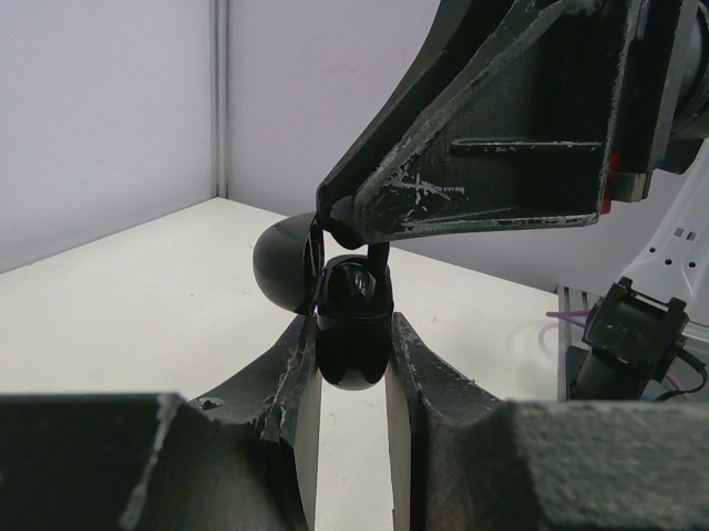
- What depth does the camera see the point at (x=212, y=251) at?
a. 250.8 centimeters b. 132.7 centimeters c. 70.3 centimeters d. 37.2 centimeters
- c
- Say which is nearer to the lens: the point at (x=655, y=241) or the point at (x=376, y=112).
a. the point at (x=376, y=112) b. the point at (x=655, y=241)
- b
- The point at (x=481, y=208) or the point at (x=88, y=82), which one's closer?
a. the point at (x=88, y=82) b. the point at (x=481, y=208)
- b
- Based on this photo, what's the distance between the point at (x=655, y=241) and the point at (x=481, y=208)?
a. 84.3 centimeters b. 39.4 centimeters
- b
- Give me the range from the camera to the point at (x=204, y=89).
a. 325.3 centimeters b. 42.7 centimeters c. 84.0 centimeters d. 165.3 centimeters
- c
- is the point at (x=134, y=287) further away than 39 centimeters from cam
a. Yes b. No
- a
